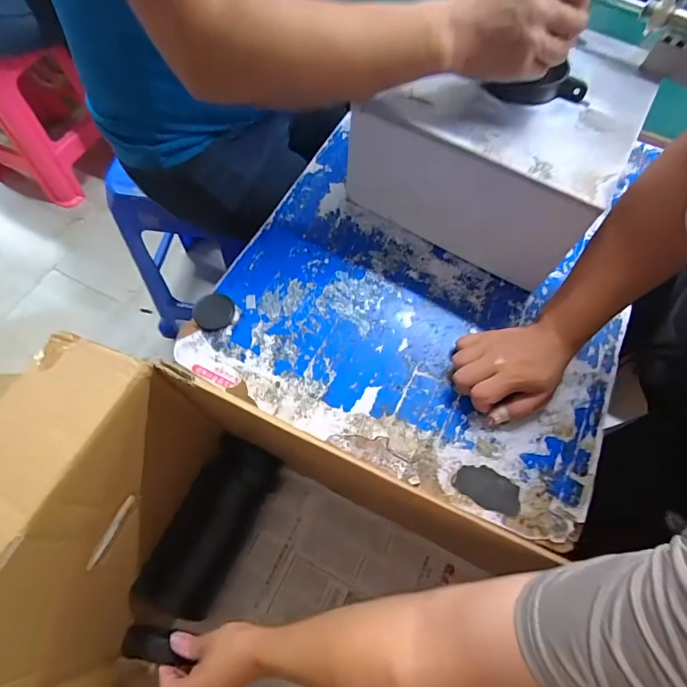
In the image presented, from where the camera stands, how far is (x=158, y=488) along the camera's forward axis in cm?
62.7

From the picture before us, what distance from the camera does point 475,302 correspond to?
1.800 ft

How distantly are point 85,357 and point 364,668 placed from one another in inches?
16.84

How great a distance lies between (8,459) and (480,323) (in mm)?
553

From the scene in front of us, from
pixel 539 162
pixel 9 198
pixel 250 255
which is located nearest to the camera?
pixel 539 162

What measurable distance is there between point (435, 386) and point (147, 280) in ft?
2.749

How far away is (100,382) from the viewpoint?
1.455 ft

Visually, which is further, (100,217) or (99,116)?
(100,217)

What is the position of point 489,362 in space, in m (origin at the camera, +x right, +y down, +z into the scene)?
(0.163, 0.021, 0.464)

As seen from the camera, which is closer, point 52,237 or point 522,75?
point 522,75

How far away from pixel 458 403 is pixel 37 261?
5.008ft

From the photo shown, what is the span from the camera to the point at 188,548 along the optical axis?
0.646 meters

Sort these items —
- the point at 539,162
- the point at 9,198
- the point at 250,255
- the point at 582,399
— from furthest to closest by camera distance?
1. the point at 9,198
2. the point at 250,255
3. the point at 582,399
4. the point at 539,162

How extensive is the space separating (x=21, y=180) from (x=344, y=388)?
1.625 metres

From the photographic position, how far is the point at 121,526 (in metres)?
0.523

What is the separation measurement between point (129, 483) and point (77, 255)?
123.7 cm

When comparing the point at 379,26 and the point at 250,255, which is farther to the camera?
the point at 250,255

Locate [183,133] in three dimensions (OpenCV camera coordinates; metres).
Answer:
(-0.245, -0.321, 0.634)

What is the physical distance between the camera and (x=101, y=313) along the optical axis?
4.052 feet

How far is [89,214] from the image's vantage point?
4.845 ft

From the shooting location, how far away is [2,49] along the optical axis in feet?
3.530

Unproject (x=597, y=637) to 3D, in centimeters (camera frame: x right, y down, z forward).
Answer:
(14.7, 17.0, 23.9)

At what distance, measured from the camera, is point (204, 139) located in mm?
654
